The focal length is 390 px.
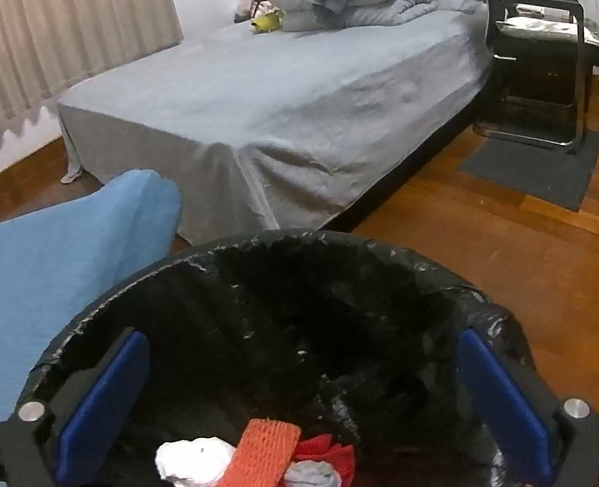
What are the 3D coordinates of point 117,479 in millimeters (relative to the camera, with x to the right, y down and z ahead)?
(-149, 197, 247)

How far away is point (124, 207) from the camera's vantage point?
0.48m

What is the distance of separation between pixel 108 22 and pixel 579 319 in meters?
2.94

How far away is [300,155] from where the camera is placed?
0.83 m

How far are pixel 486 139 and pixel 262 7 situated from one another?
2.16m

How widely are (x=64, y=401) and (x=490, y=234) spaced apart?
1.12 meters

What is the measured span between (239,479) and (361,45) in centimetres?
125.2

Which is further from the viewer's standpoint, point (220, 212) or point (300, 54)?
point (300, 54)

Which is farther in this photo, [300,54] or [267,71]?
[300,54]

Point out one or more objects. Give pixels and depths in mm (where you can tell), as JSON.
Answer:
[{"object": "white crumpled wad", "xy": [193, 462], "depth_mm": 295}, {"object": "orange foam net", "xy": [250, 481]}, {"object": "black bag", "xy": [240, 256], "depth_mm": 332}]

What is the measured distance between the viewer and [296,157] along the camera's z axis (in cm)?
82.3

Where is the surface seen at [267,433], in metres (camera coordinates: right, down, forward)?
(-0.026, 0.157, 0.290)

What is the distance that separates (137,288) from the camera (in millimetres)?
316

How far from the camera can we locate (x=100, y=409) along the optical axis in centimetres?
7.8

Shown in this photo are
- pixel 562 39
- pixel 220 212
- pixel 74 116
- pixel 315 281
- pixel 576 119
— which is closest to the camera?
pixel 315 281

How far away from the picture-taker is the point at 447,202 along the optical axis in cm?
116.2

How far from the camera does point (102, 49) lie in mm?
2138

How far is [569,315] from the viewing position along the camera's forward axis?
2.465ft
